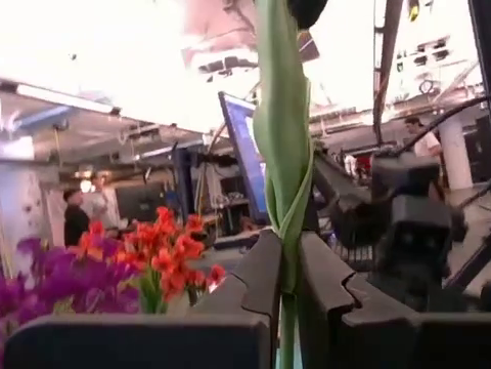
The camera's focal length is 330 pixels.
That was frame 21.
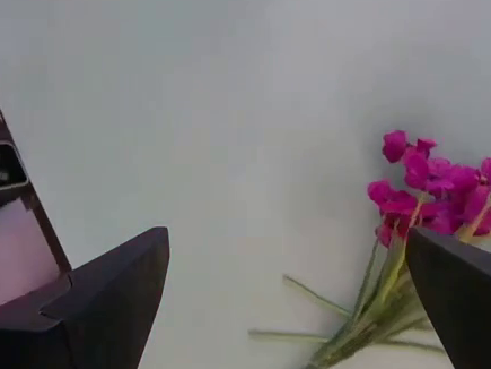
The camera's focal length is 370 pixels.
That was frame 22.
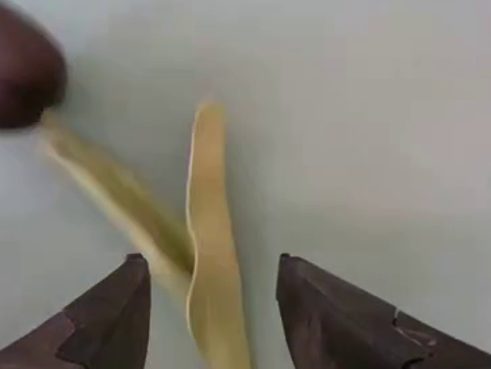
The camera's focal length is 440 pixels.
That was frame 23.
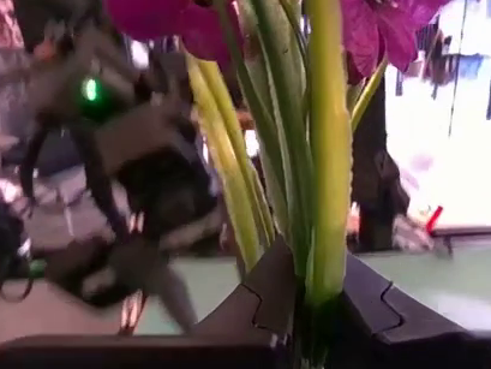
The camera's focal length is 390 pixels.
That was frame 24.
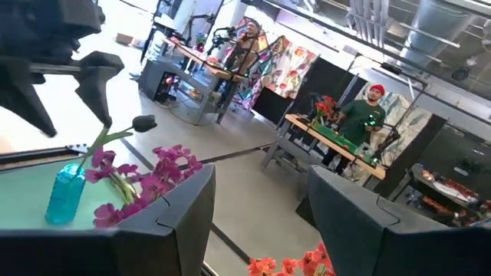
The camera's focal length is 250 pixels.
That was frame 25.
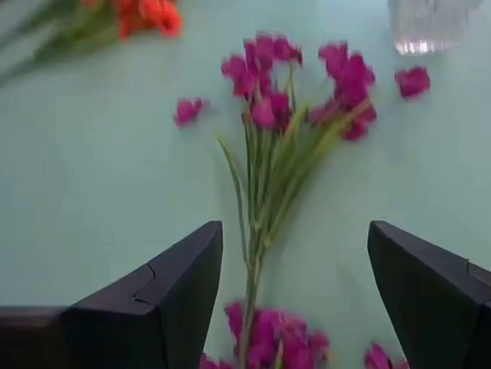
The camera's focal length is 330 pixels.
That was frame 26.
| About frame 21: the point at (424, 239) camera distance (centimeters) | 27.9 |
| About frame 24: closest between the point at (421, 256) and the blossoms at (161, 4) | blossoms at (161, 4) |
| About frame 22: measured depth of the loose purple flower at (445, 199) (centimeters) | 22.4 |
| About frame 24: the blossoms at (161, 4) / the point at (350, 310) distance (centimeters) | 8.0 |
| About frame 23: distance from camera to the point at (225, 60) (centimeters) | 14.2 |
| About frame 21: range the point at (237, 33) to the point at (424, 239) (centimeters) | 363.5 |
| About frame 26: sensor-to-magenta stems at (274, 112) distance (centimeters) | 27.0 |
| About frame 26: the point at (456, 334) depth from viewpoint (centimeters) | 6.4 |
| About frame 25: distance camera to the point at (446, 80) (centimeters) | 404.0 |
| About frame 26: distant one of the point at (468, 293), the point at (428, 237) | point at (428, 237) |
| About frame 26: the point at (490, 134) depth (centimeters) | 23.3 |
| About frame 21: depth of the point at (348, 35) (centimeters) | 337.9 |
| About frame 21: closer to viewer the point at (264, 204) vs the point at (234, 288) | point at (234, 288) |
